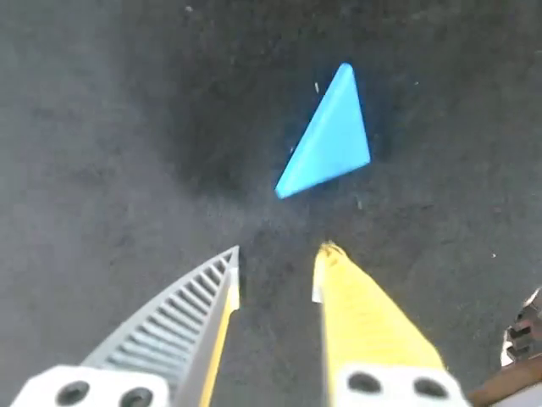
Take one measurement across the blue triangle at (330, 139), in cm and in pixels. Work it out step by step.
Physical size ≈ 2.7 cm
Edge pixels: (307, 126), (370, 161)
Size in the image = √((370 − 307)² + (161 − 126)²) = 72 px
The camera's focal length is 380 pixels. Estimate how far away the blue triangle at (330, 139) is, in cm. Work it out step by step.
Distance = focal length × physical size ÷ size in the image = 380 × 2.7 ÷ 72 = 14.2 cm
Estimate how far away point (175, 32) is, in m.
0.11
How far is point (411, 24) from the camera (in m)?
0.12
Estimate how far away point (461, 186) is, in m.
0.16
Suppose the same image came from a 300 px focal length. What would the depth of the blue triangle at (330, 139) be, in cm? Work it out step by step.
Distance = focal length × physical size ÷ size in the image = 300 × 2.7 ÷ 72 = 11.2 cm
